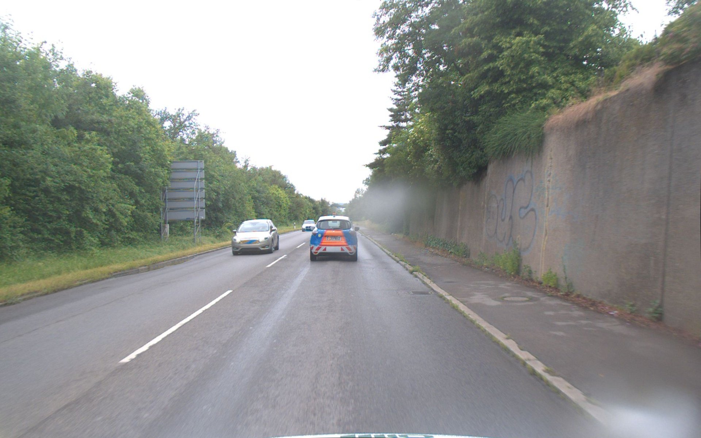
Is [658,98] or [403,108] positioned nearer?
[658,98]

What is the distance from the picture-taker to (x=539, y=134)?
12822 millimetres

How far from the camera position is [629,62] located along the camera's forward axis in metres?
10.8

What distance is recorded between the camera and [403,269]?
17742mm

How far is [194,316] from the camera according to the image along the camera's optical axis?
9013mm

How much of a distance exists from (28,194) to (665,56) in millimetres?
19802

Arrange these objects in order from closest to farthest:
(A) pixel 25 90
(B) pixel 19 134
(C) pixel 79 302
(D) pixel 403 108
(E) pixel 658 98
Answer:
(E) pixel 658 98 → (C) pixel 79 302 → (A) pixel 25 90 → (B) pixel 19 134 → (D) pixel 403 108

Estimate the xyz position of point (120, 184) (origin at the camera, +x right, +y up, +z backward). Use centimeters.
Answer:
(-1170, 147, -2930)

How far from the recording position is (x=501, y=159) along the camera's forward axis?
51.7 ft

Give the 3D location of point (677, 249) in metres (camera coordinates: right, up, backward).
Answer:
(4.08, -0.41, -7.48)

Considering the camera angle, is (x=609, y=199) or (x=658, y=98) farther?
(x=609, y=199)

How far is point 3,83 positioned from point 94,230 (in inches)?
329

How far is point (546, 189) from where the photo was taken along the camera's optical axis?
1251 centimetres

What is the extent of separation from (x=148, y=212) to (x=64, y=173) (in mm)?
8252

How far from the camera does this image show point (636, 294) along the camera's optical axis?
333 inches

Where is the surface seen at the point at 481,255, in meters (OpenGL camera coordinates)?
(3.62, -1.11, -17.09)

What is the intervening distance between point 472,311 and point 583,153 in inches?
146

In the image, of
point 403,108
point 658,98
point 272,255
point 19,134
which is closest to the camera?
point 658,98

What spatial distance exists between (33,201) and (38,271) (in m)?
4.98

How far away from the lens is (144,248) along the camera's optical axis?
2768cm

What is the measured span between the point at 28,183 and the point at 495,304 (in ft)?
57.5

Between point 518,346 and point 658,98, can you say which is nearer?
point 518,346

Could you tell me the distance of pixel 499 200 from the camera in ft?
53.3
